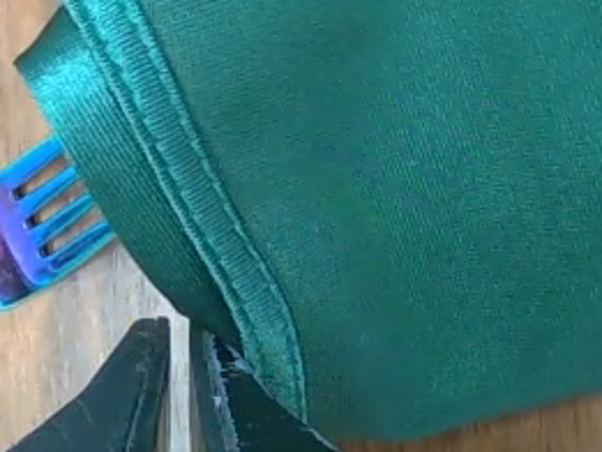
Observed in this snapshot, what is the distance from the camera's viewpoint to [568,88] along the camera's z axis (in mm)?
127

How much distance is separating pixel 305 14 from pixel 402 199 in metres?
0.028

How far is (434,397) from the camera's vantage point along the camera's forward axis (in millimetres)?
137

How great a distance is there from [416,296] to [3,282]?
8.2 centimetres

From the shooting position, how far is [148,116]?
11.6 cm

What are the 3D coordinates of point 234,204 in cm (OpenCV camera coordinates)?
(-0.9, -0.3, 12.1)

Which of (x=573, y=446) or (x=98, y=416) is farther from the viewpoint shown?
(x=573, y=446)

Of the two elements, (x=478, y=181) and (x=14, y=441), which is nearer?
(x=478, y=181)

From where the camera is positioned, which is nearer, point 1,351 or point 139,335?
point 139,335

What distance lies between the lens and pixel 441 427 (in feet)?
0.468

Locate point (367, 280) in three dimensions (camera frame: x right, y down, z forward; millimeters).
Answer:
(9, 8, 129)

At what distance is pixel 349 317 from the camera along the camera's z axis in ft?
0.422

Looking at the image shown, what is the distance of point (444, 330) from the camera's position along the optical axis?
13.4 centimetres

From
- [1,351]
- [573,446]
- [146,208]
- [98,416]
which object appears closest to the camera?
[98,416]

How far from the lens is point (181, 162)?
0.118 meters

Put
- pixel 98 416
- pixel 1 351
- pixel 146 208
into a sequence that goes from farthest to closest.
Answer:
pixel 1 351 → pixel 146 208 → pixel 98 416

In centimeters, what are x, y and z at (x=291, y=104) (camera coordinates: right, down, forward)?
(-0.1, -1.6, 12.2)

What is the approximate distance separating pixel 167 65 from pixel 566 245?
6.1 centimetres

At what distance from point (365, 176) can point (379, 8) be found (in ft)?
0.074

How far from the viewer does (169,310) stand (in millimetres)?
164

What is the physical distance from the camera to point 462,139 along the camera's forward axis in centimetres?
12.8

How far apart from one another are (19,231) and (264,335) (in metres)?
0.066
